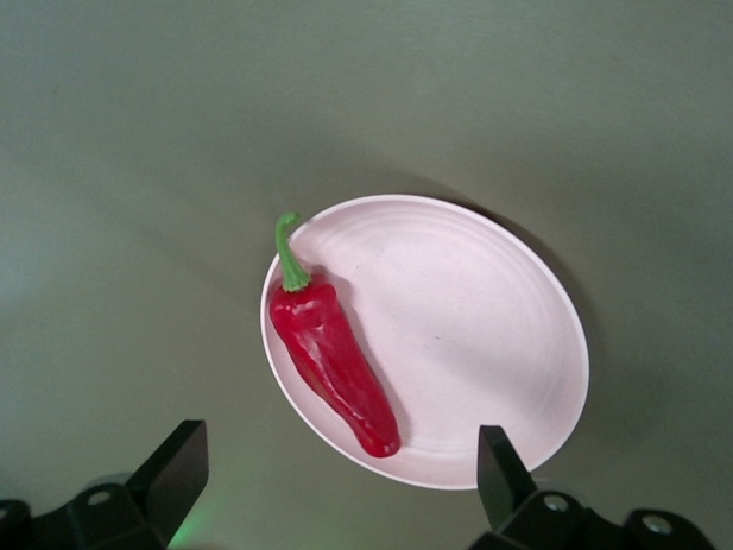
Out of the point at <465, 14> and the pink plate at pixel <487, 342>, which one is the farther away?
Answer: pink plate at pixel <487, 342>
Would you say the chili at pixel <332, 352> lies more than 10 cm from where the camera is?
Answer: yes
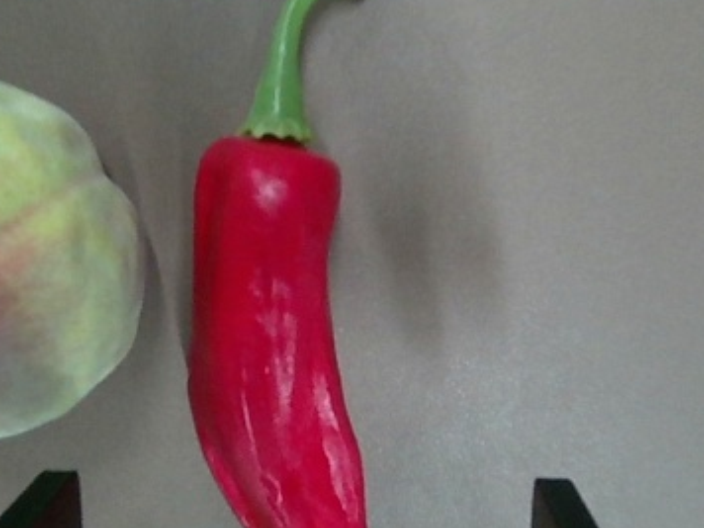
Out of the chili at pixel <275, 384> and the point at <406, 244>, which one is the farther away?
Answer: point at <406, 244>
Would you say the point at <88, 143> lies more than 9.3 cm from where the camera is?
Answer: yes
